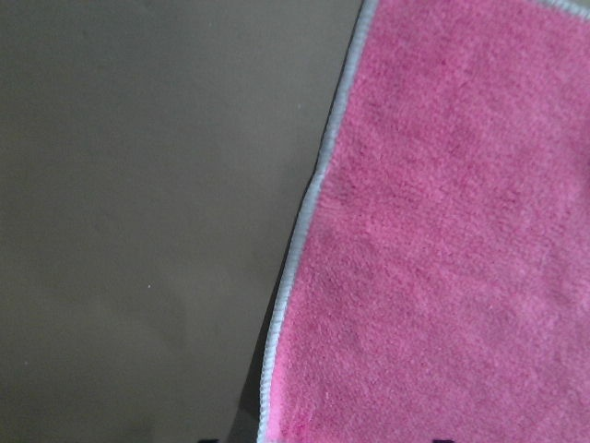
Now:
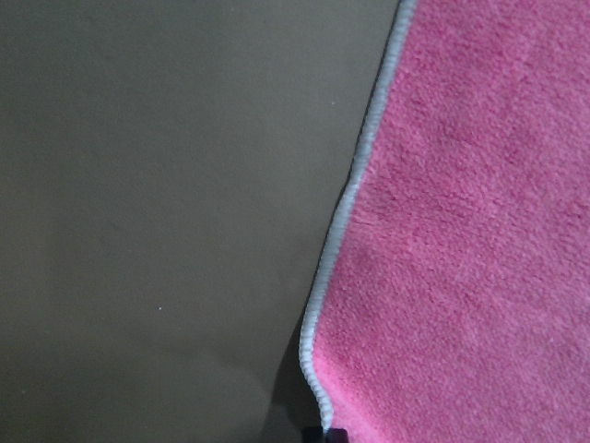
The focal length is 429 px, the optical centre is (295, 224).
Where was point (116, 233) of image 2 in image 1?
[112, 220]
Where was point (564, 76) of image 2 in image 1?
[498, 81]
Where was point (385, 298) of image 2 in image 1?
[348, 273]
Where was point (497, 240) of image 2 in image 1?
[443, 222]
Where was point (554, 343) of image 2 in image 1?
[493, 310]
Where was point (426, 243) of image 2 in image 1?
[382, 224]
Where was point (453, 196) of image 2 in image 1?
[404, 184]
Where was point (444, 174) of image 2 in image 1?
[397, 166]
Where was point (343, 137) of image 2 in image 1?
[309, 135]
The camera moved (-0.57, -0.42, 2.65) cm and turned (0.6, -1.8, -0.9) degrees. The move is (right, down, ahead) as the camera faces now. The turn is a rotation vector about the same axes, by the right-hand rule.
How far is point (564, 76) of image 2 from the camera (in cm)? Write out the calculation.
Match in image 1: (498, 81)
Lens distortion: small
With the camera's turn undone = (498, 81) rotated by (-0.6, 1.8, 0.9) degrees = (516, 87)
Disparity in x = 516 - 564 = -48 px
Pixels from centre = 516 - 295 = 221 px
Depth = (focal length * move right - pixels from centre * move ahead) / disparity = (429 * (-0.57) - 221 * 2.65) / (-48) = (-244.53 - 585.65) / (-48) = -830.18 / (-48) = 17.3 cm
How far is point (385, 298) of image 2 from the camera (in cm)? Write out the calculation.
Match in image 1: (348, 273)
Lens distortion: small
With the camera's turn undone = (348, 273) rotated by (-0.6, 1.8, 0.9) degrees = (361, 279)
Disparity in x = 361 - 385 = -24 px
Pixels from centre = 361 - 295 = 66 px
Depth = (focal length * move right - pixels from centre * move ahead) / disparity = (429 * (-0.57) - 66 * 2.65) / (-24) = (-244.53 - 174.9) / (-24) = -419.43 / (-24) = 17.5 cm
